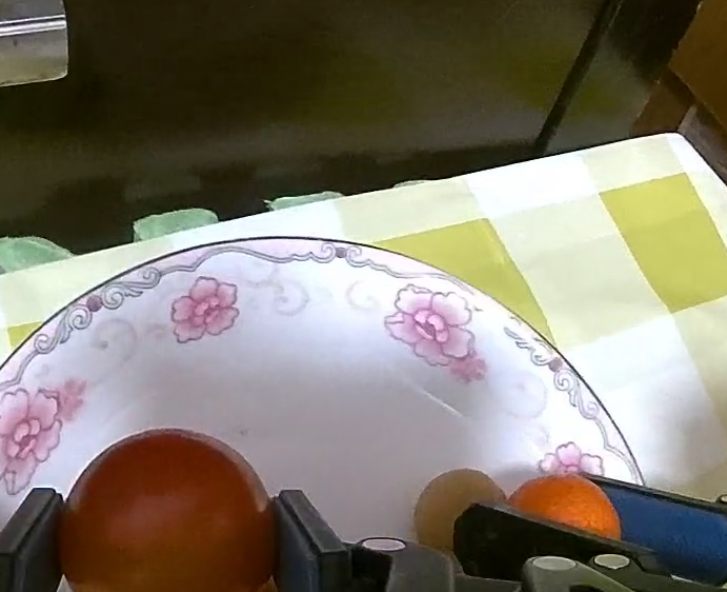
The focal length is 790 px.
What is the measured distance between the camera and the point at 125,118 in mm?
214

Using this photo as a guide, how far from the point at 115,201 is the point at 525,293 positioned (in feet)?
0.458

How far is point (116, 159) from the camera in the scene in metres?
0.224

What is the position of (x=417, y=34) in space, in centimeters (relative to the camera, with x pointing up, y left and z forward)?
(7.9, -1.9, 23.2)

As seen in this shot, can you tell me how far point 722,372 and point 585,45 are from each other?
128 mm

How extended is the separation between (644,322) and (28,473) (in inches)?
8.45

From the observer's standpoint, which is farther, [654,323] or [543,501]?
[654,323]

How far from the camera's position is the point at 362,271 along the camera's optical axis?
219 millimetres

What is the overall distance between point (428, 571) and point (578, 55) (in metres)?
0.221

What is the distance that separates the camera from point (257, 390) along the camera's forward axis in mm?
213

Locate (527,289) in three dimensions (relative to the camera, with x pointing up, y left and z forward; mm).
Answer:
(3, -57, 269)

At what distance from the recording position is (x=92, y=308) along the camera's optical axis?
186mm

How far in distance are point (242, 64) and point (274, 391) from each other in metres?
0.092

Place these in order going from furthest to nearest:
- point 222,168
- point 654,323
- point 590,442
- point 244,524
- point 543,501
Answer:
point 654,323 > point 222,168 > point 590,442 > point 543,501 > point 244,524

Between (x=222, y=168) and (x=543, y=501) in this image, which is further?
(x=222, y=168)

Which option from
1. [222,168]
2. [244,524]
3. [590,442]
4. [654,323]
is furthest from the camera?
[654,323]

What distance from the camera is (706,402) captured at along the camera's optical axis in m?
0.268

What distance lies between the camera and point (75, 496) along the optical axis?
0.427 ft

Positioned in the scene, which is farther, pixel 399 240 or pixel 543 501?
pixel 399 240

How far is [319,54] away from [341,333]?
81 mm

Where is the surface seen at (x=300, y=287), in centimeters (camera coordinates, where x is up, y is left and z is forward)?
(0.2, 1.7, 21.6)

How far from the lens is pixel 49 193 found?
0.732 feet

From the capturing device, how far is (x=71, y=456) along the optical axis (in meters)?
0.183
